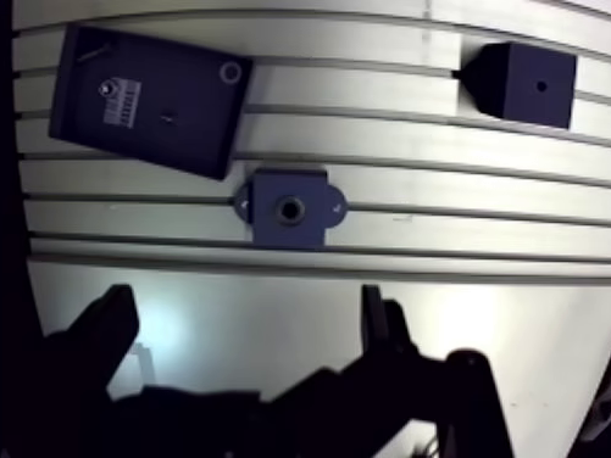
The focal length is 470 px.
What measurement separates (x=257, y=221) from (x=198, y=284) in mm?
110

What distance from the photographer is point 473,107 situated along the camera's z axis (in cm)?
45.8

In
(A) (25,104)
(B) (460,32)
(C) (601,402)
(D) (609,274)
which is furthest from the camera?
(C) (601,402)

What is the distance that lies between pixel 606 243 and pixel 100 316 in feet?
1.88

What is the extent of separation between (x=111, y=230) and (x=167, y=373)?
197mm

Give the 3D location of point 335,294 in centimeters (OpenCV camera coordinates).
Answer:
(3.4, 7.3, 52.3)

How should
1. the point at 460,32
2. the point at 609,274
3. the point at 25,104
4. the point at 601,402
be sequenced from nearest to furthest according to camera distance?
the point at 460,32
the point at 25,104
the point at 609,274
the point at 601,402

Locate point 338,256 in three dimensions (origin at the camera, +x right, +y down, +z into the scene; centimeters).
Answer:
(3.6, 3.0, 51.8)

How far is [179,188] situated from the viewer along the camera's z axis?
19.61 inches

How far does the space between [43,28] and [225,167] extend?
284mm

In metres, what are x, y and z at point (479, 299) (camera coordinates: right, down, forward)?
(0.204, 0.082, 0.518)

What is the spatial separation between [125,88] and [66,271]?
0.23 metres

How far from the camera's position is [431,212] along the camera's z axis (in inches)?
19.75

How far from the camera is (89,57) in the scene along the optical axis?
0.44 meters

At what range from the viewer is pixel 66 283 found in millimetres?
525

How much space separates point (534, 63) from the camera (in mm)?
372

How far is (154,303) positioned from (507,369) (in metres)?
0.45

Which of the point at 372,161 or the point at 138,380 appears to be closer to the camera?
the point at 372,161

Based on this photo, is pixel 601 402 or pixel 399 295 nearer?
pixel 399 295

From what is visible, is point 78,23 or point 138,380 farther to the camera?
point 138,380

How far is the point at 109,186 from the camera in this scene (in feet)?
1.63

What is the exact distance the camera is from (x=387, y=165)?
19.14 inches

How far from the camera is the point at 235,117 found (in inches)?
17.85
